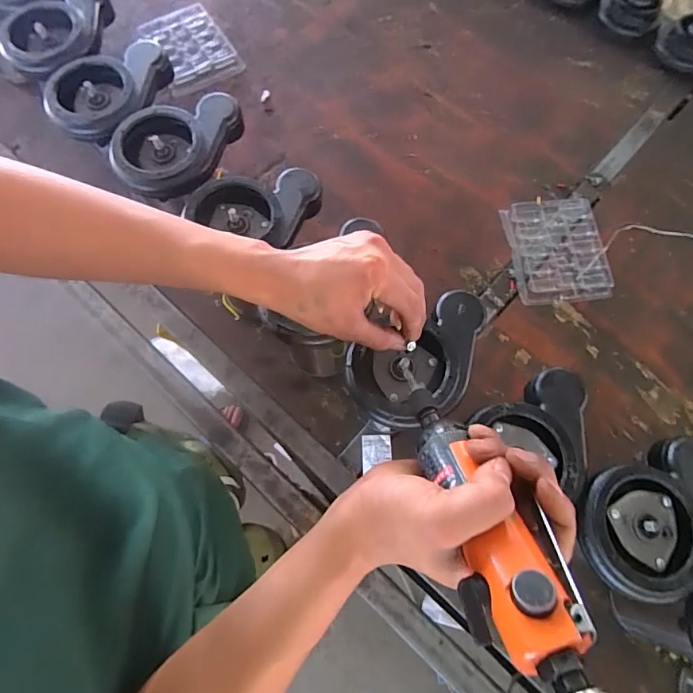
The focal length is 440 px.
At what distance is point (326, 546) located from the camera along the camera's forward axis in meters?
0.270

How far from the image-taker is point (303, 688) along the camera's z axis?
1.237 metres

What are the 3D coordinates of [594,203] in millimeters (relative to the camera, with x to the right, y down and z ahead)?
(424, -245, 744)

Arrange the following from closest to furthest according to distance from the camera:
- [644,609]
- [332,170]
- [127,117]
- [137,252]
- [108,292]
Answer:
1. [137,252]
2. [644,609]
3. [127,117]
4. [108,292]
5. [332,170]

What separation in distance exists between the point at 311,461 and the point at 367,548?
1.167 ft

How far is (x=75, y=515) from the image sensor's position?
0.299 meters

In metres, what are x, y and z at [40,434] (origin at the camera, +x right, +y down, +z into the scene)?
(-0.222, 0.064, 0.330)

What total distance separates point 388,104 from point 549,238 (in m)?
0.388

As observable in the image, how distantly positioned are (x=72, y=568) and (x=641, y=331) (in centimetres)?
75.2

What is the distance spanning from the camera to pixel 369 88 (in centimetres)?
83.9

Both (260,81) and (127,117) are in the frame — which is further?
(260,81)

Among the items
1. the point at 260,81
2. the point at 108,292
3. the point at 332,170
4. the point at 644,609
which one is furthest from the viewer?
the point at 260,81

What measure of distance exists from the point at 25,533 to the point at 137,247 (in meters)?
0.189

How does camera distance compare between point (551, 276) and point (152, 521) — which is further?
point (551, 276)

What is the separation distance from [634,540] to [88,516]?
1.491 feet

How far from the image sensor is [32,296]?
4.464ft

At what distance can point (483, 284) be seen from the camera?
68.5 centimetres

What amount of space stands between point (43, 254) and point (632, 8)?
110.2 centimetres

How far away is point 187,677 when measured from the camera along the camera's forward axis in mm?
280

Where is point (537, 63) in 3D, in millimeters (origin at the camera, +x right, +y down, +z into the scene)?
(371, -548, 846)

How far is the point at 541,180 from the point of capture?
75.3cm

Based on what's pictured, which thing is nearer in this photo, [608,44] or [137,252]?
[137,252]

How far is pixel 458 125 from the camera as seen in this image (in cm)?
78.6
